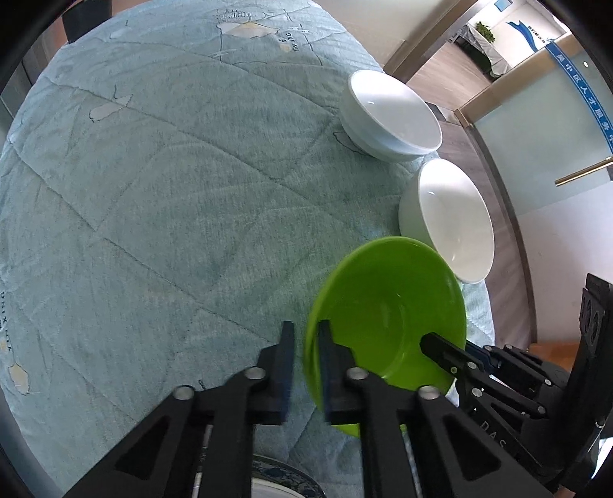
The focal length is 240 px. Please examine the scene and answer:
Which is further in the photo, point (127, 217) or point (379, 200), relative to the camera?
point (379, 200)

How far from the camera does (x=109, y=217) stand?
11.7 cm

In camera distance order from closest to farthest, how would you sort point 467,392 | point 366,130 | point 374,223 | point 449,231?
1. point 467,392
2. point 366,130
3. point 374,223
4. point 449,231

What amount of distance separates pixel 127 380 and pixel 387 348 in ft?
0.599

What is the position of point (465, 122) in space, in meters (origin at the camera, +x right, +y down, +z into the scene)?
(1.124, -1.022, 1.157)

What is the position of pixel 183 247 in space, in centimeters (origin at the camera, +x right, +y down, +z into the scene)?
(-7.7, -1.1, 13.2)

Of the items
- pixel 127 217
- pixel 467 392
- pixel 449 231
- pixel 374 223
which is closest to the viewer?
pixel 467 392

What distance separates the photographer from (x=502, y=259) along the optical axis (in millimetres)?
1062

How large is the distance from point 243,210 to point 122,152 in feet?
0.375

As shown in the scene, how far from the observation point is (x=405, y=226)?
0.172m

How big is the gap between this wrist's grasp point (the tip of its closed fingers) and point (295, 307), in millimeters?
21

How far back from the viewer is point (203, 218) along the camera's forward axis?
13.9cm

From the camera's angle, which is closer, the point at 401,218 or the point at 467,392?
the point at 467,392

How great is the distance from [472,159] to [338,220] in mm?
1549

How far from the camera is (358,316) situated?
0.150 meters

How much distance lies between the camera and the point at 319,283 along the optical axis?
0.509 ft

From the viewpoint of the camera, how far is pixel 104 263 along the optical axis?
11.3 centimetres

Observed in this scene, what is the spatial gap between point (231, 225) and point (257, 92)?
5.13 inches

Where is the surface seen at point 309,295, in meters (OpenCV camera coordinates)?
(0.001, 0.019, 0.152)

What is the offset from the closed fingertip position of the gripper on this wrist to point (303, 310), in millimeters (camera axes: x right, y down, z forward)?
(-2, -6, 20)

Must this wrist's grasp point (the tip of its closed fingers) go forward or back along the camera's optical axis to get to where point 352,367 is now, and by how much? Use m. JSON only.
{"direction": "back", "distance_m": 0.055}

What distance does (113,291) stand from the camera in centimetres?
11.3

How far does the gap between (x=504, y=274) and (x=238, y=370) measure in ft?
5.009

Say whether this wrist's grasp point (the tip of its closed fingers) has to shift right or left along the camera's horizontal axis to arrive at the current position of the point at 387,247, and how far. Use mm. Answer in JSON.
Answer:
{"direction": "right", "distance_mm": 47}

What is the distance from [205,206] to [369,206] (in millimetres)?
122

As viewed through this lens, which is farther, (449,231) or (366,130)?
(449,231)

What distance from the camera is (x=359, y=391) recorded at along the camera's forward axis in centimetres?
6.6
